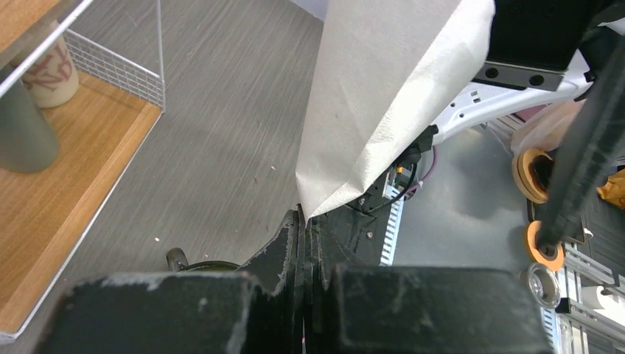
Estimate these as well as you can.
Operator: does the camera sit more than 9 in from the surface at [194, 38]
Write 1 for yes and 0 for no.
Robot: 1
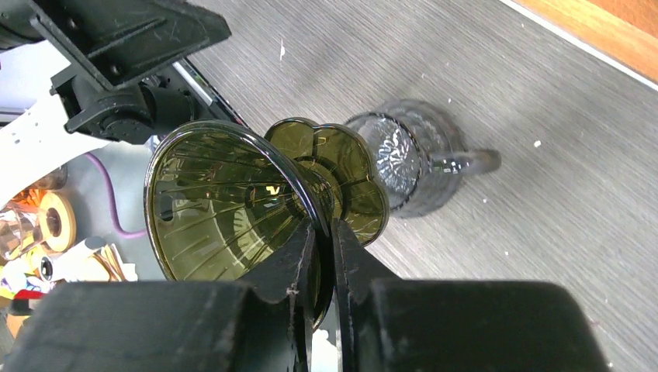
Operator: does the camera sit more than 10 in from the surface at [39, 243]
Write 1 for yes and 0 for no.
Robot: 1
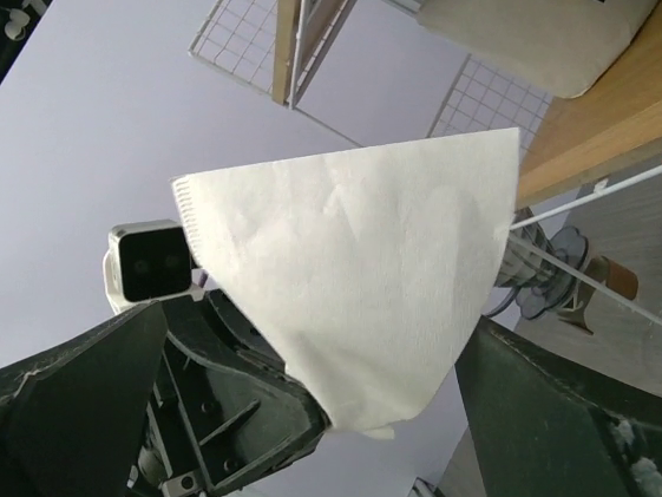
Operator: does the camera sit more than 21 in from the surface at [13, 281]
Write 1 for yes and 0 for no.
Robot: 1
